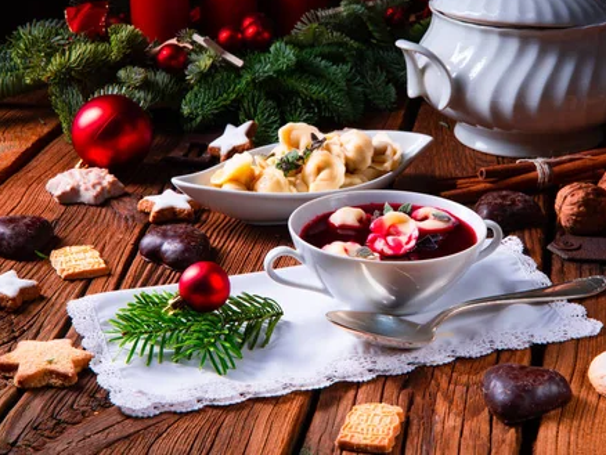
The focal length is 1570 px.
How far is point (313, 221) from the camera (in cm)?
120.7
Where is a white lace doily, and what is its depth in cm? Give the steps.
Pixel: (325, 345)
Edges: (93, 369), (583, 307)
Apparent span = √((583 − 93)² + (369 − 307)²) = 494 px
Real span ≈ 35.5 cm
Distance from the camera = focal length × real span / apparent span = 1570 × 35.5 / 494 = 112.8 cm
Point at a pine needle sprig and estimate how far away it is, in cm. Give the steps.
Pixel: (194, 329)
Edges: (107, 332), (276, 325)
Apparent span = √((276 − 107)² + (332 − 325)²) = 169 px
Real span ≈ 12.1 cm
Distance from the camera = focal length × real span / apparent span = 1570 × 12.1 / 169 = 112.4 cm
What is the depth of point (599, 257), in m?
1.28
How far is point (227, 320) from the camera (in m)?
1.14
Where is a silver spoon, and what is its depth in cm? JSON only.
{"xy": [426, 331], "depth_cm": 113.7}
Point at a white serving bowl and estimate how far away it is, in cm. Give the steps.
Pixel: (285, 202)
Edges: (194, 199), (432, 138)
Apparent span = √((432 − 194)² + (199 − 138)²) = 246 px
Real span ≈ 20.6 cm
Distance from the camera = focal length × real span / apparent span = 1570 × 20.6 / 246 = 131.5 cm
